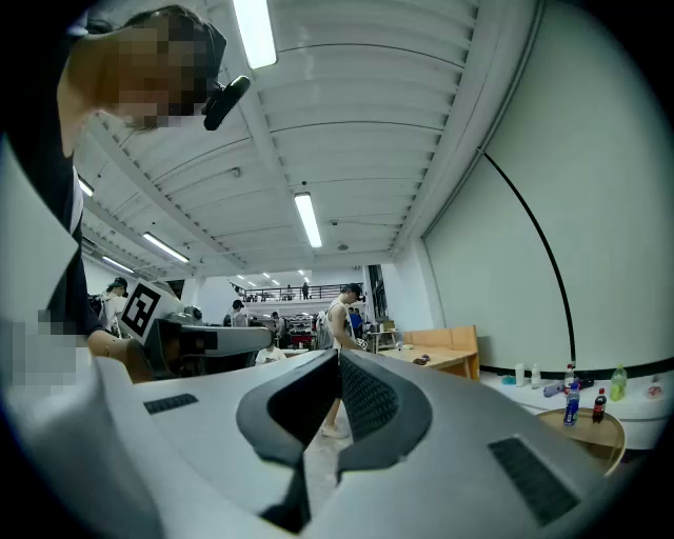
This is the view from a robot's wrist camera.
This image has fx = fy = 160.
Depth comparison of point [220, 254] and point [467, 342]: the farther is point [220, 254].
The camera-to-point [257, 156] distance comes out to 4.7 ft.
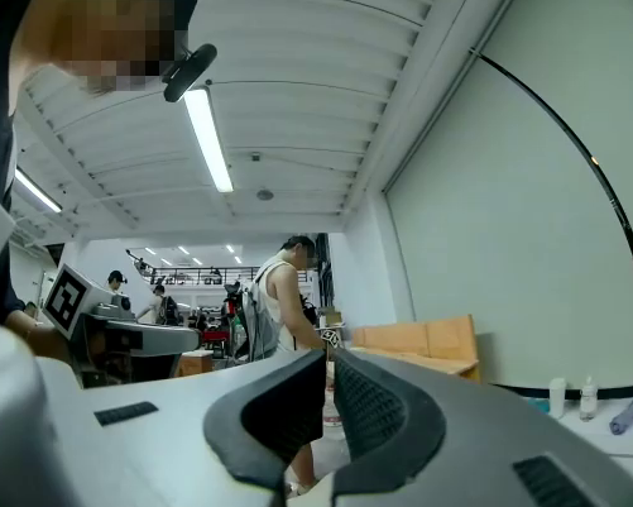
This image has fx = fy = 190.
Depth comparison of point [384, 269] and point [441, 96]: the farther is point [384, 269].
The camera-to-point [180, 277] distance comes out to 12.3 ft.
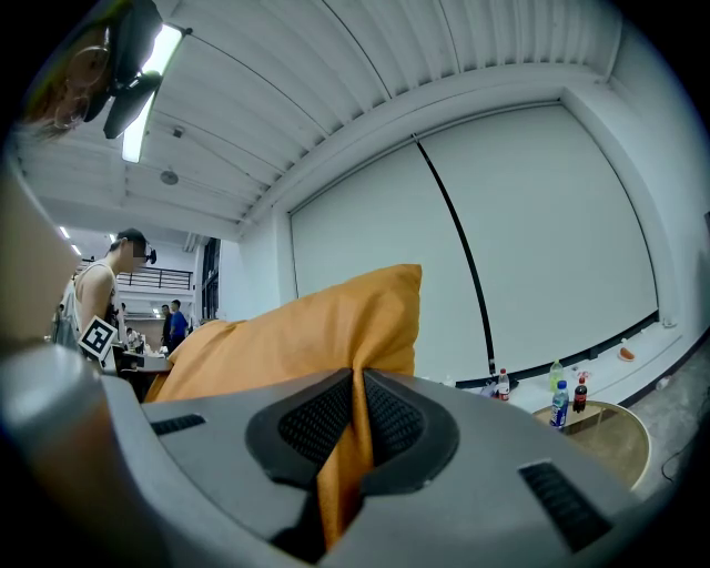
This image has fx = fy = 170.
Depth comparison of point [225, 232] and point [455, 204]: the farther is point [225, 232].
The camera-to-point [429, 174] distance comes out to 3.8 ft.
